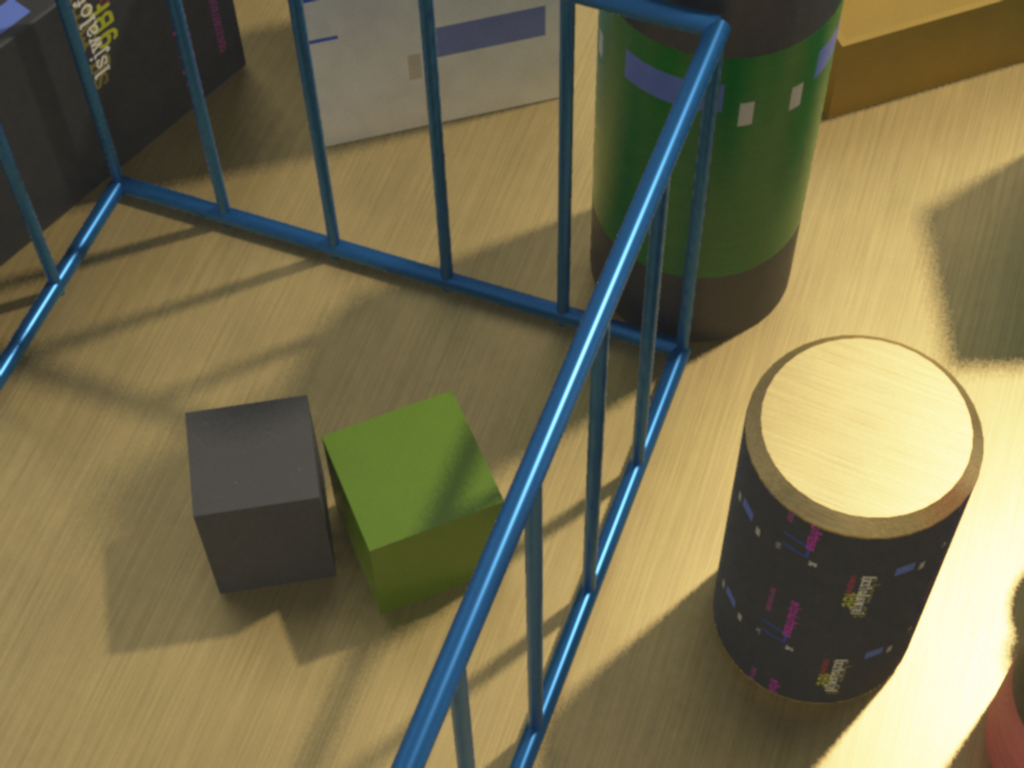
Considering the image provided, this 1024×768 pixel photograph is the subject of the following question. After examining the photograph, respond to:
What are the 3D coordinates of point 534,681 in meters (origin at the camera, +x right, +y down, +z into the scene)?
(0.007, 0.089, 0.533)

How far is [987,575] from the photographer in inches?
23.70

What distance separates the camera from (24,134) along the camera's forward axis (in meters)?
0.648

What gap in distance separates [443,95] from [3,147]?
18.0cm

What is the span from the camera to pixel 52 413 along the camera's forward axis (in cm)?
64.3

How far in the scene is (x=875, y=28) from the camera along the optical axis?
735mm

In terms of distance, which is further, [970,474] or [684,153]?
[684,153]

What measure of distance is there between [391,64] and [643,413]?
183 mm

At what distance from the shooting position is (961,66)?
71.6 centimetres

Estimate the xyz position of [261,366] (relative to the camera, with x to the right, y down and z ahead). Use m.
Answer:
(-0.092, -0.006, 0.652)

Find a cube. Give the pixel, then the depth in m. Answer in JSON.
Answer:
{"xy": [413, 498], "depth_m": 0.569}

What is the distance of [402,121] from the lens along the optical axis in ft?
2.322

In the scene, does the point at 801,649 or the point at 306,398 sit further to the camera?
the point at 306,398

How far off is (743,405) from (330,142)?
198 mm

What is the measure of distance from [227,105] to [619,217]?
19.4 cm

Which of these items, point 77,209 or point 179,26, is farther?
point 77,209

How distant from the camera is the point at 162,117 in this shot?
0.707m

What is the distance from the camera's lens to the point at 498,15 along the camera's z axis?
2.207 ft
